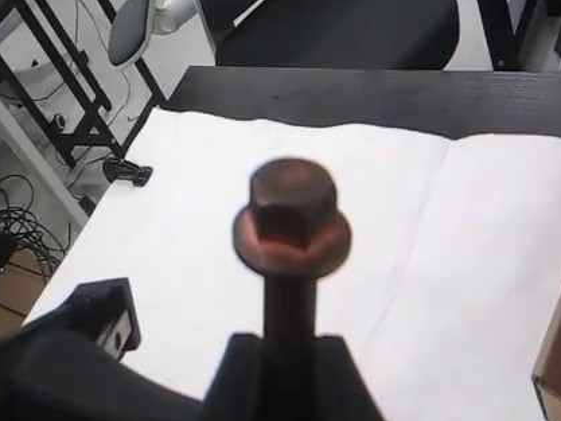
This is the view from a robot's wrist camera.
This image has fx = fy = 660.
Point (x=546, y=279) is at a depth of 40.0 cm.
In camera coordinates, point (x=293, y=272) has a depth of 9.5 cm.
The distance between the lens and point (x=203, y=240) is 57.2 cm.
Between point (x=482, y=97) and point (x=515, y=198), the one that comes first in depth is point (x=515, y=198).
